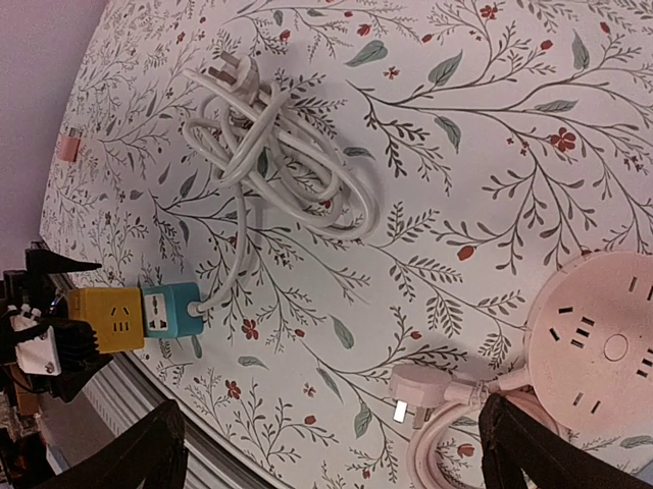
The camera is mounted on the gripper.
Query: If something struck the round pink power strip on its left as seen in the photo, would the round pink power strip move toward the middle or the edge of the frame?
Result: the edge
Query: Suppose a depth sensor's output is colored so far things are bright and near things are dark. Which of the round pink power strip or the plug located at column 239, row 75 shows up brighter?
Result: the plug
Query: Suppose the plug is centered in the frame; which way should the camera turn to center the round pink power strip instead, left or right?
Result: right
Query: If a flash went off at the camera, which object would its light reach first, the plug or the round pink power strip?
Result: the round pink power strip
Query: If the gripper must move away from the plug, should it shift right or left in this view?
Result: right
